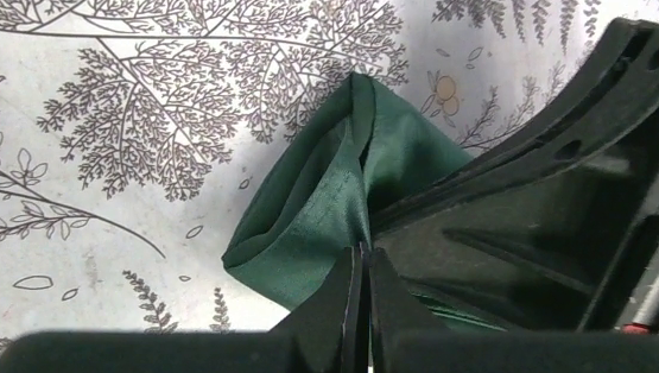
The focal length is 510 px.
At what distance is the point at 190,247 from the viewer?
0.163 metres

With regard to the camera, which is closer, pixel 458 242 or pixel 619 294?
pixel 619 294

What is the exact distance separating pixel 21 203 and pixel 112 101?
1.39 inches

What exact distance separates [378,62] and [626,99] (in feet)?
0.283

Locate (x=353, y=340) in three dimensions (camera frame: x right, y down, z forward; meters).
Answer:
(0.004, 0.024, 0.080)

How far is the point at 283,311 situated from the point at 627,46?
140 millimetres

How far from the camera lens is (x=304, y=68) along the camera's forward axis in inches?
6.83

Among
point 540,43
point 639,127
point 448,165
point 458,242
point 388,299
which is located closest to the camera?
point 388,299

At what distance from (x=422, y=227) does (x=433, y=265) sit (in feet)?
0.049

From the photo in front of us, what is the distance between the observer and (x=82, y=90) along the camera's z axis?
14.3 centimetres

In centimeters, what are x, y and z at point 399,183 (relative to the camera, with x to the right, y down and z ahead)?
(2.5, -0.1, 17.7)

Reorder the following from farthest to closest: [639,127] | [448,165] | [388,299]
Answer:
1. [448,165]
2. [639,127]
3. [388,299]

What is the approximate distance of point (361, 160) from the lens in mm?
164

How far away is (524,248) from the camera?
15.8 centimetres

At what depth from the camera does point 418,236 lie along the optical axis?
163 millimetres

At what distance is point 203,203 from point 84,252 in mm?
35

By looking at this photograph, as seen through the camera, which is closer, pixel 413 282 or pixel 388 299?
pixel 388 299

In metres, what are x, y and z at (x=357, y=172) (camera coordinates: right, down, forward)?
(0.009, -0.004, 0.155)

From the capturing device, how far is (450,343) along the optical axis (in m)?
0.033

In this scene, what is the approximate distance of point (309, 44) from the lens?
6.82 inches

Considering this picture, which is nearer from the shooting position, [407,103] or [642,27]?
[642,27]

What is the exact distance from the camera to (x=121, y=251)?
0.153 m

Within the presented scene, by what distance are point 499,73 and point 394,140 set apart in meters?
0.077
